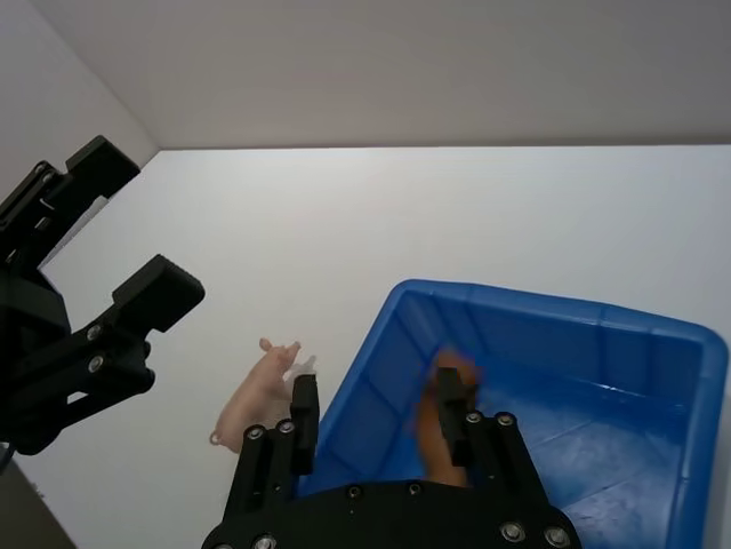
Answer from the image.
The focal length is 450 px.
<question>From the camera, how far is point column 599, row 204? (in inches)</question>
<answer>14.3 in</answer>
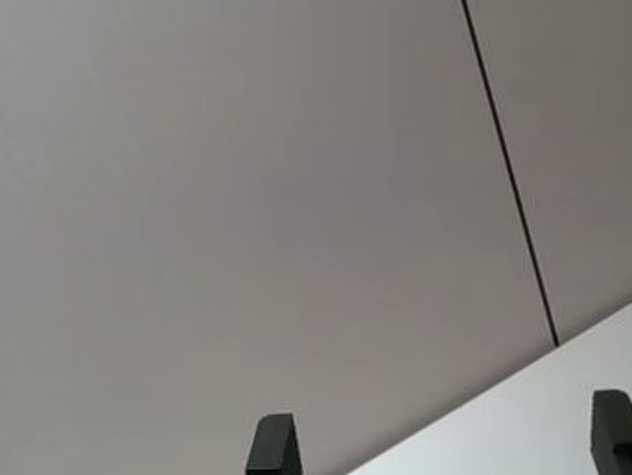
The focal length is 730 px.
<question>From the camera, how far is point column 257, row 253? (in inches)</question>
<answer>19.7 in</answer>
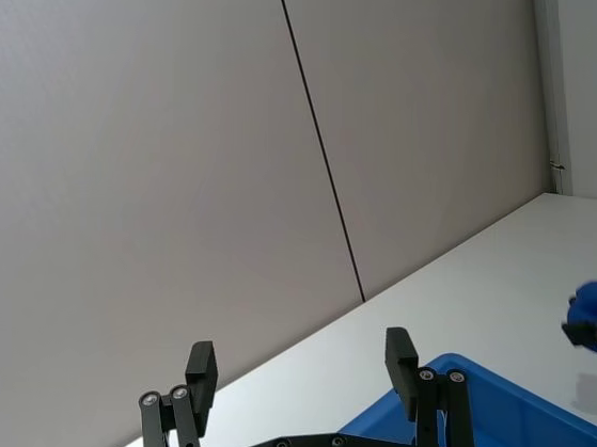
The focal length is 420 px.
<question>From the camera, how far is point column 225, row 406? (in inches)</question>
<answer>18.8 in</answer>
